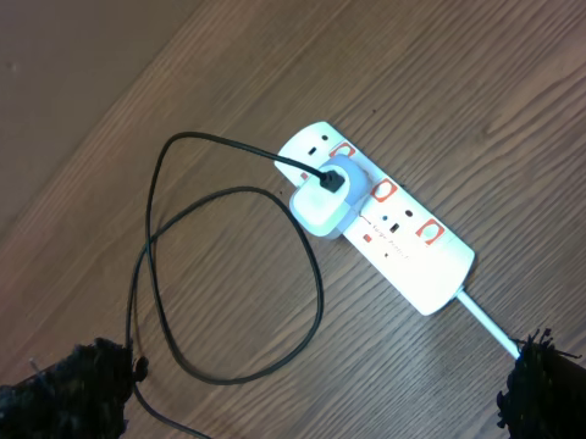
1. Give a pixel on a white socket, and its distance along the optical axis in millimetres.
(396, 232), 327 mm
2. Locate the plug and estimate the distance from the camera (millimetres).
(326, 201), 325 mm
